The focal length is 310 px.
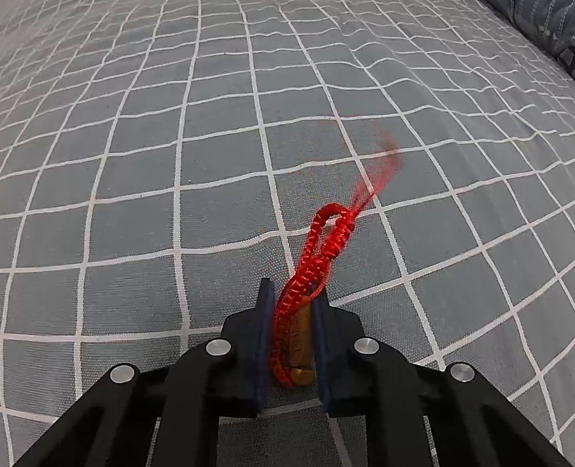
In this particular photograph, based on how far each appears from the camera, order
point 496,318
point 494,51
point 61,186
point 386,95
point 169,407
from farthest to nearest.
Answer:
point 494,51 > point 386,95 > point 61,186 > point 496,318 > point 169,407

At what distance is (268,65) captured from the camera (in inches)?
8.71

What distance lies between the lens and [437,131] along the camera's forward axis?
0.615 feet

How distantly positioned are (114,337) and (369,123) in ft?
0.602

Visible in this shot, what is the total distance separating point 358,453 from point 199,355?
67 millimetres

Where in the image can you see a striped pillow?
(572, 10)

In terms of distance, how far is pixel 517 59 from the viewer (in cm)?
30.6

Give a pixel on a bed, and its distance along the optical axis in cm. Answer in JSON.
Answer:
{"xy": [141, 136], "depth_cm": 17.2}

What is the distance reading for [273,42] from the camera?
0.246m

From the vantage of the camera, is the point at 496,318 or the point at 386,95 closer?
the point at 496,318

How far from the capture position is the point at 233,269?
128mm

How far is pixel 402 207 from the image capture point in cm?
14.9

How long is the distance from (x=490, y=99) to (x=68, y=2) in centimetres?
68.3

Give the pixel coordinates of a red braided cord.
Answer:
[317,257]

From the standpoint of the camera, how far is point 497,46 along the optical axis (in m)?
0.320

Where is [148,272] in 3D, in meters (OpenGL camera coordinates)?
(-0.060, -0.017, -0.125)

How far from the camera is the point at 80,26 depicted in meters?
0.291

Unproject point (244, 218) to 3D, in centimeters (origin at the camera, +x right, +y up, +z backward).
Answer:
(-2.0, 0.7, -14.3)

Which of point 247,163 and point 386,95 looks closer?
point 247,163

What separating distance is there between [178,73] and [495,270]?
0.254 meters
